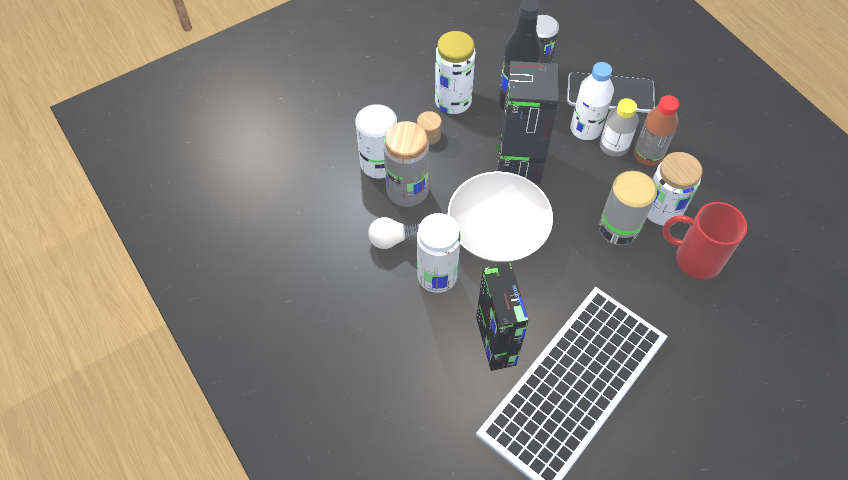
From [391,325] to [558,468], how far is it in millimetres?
322

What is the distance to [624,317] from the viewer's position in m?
1.220

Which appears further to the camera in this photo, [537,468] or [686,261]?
[686,261]

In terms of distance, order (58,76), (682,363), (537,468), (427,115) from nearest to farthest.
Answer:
(537,468) → (682,363) → (427,115) → (58,76)

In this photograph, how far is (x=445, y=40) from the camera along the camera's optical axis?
132.7 cm

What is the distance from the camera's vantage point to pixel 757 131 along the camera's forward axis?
141.8cm

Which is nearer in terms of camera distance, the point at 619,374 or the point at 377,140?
the point at 619,374

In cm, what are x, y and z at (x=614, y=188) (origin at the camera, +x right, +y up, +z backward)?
(28.7, 7.7, -121.4)

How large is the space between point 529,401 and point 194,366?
496 mm

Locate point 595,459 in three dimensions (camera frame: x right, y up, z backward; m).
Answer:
(0.240, -0.307, -1.130)

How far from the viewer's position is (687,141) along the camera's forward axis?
140.7cm

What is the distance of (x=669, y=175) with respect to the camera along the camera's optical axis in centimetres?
122.4

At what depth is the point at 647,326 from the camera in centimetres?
121.6

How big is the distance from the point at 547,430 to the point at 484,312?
18.7 cm

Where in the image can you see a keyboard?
(571,388)

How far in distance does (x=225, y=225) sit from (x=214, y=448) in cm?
74.1

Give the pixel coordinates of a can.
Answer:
(627, 207)

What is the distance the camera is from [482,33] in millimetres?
1533

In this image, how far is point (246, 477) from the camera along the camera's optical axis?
5.948 ft
